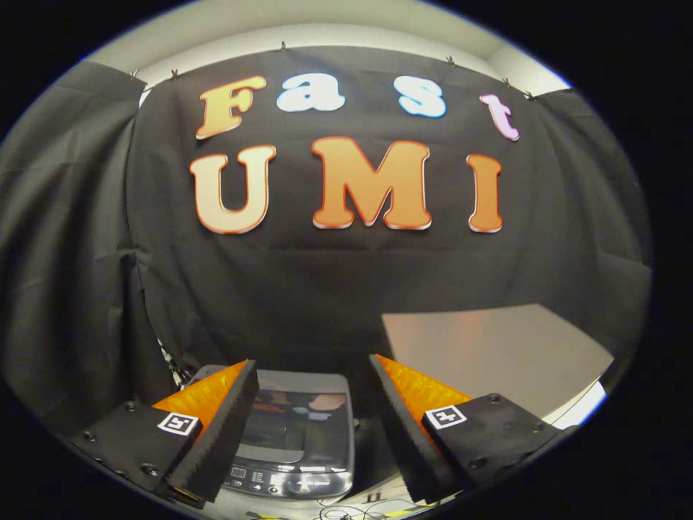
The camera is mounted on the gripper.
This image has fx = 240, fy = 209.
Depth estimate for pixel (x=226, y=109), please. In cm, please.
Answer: Approximately 62cm
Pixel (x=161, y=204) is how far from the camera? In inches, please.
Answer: Approximately 27in
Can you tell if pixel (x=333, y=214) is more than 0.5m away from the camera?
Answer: Yes
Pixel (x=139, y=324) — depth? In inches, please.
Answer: Approximately 24in
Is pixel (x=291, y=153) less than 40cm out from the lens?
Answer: No
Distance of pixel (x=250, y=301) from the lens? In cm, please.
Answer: Approximately 73cm
